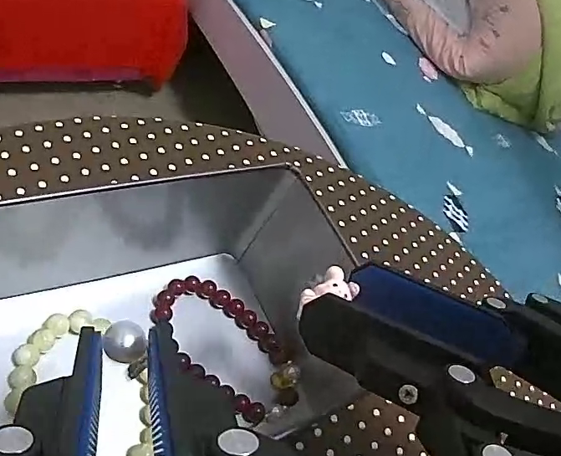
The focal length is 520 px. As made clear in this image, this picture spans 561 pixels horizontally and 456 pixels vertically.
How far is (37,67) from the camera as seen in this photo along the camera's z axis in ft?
3.662

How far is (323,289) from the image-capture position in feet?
0.499

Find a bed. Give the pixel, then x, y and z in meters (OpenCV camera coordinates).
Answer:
(419,120), at (0.321, -0.231, 1.123)

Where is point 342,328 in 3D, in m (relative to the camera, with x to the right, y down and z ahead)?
(0.018, 0.027, 0.140)

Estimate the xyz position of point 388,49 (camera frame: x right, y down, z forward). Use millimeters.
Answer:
(303, -453, 1290)

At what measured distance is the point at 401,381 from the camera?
0.123m

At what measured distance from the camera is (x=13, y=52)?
103.9 cm

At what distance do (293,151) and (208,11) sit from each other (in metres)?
1.024

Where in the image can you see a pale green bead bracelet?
(27, 360)

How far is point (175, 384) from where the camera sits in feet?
0.312

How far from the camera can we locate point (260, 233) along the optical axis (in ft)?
0.770

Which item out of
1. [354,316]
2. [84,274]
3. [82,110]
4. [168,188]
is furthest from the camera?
[82,110]

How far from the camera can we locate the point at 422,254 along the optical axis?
1.102ft

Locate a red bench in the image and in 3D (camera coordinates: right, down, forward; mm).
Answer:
(34, 28), at (-541, -464, 1025)

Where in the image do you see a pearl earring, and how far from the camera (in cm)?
(124, 340), 13.1 cm

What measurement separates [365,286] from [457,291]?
19.5 cm

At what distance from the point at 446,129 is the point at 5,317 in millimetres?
1138

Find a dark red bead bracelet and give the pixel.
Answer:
[231, 308]

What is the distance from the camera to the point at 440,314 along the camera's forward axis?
15.2cm

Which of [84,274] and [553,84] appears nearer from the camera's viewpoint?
[84,274]

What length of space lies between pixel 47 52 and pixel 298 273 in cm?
112.3

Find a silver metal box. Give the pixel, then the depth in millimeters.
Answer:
(93, 229), 176 millimeters

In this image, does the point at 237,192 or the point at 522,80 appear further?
the point at 522,80
